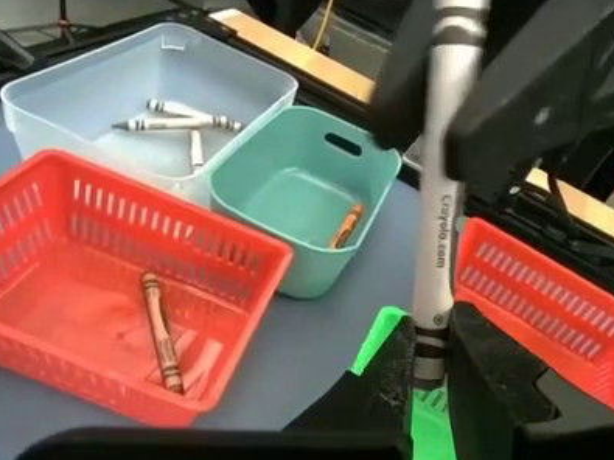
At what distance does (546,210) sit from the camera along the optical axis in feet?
1.547

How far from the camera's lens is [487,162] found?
0.091 m

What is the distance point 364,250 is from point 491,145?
0.995 ft

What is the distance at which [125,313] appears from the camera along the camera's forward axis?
0.975ft

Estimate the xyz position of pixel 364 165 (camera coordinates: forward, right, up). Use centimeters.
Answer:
(41.9, 4.9, 5.4)

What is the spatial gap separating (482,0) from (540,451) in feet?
0.258

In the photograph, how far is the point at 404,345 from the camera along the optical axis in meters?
0.082

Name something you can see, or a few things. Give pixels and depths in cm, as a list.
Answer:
- grey crayon (437, 190): 9.1 cm

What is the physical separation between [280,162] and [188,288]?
148 millimetres

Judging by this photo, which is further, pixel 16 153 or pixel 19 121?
pixel 16 153

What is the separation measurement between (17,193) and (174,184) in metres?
0.079

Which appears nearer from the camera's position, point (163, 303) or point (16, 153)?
point (163, 303)

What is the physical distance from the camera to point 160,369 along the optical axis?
0.890ft

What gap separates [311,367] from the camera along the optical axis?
0.303 metres

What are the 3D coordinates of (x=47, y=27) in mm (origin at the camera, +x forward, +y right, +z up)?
(2031, -975, 768)

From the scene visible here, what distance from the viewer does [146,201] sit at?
29.9 cm

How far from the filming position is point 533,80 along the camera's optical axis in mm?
85

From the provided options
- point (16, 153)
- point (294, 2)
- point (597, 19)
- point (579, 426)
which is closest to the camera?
point (579, 426)
